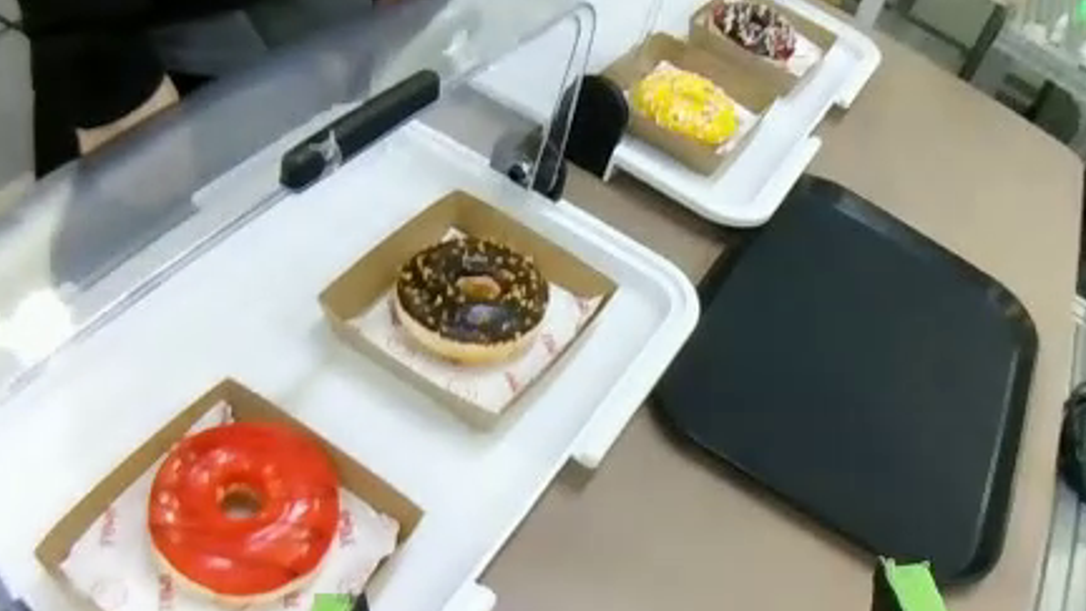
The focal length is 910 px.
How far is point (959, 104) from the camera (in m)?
0.988
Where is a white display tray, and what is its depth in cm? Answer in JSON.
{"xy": [235, 313], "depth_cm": 52.4}
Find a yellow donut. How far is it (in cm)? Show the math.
Location: (677, 99)
Endpoints: (640, 85), (735, 123)
Span in the image = √((735 − 640)² + (123 − 85)²) = 102 px
True span ≈ 8.8 cm
Depth = focal length × true span / span in the image = 910 × 8.8 / 102 = 78.5 cm
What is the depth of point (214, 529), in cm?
40.0
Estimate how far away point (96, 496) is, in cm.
40.6
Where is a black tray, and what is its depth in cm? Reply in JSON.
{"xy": [855, 368], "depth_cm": 63.8}
